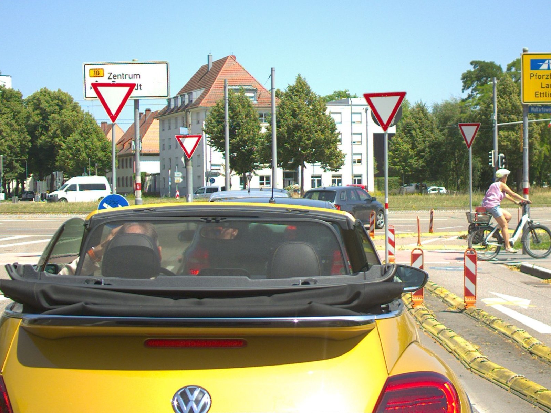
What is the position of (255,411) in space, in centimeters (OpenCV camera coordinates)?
(-6, 58, 336)

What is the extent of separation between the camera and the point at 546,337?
12.2 metres

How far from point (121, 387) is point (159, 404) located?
0.12m

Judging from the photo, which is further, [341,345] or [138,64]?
[138,64]

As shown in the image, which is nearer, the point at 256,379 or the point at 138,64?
the point at 256,379

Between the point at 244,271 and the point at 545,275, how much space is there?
16.8 m

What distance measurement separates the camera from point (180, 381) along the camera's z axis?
344cm

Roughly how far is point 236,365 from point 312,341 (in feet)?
0.98

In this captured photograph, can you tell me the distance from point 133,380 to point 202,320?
32 centimetres

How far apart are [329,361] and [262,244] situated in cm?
123

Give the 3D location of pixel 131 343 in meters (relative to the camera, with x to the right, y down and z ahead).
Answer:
(-0.42, 0.39, 3.42)

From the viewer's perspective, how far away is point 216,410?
336cm

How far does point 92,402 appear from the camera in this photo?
11.0 feet

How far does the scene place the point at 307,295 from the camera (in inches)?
148

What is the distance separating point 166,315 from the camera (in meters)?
3.69

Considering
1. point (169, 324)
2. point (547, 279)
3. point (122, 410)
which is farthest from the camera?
point (547, 279)

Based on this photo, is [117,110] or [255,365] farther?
[117,110]

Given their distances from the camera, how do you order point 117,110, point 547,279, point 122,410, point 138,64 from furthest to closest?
point 138,64 > point 117,110 > point 547,279 > point 122,410

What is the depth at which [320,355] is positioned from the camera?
138 inches

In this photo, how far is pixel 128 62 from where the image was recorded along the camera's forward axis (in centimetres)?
2541

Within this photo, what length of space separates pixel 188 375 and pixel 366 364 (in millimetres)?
545

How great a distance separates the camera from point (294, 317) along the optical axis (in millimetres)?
3594

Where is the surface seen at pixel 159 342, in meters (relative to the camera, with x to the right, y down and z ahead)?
(-0.34, 0.40, 3.46)
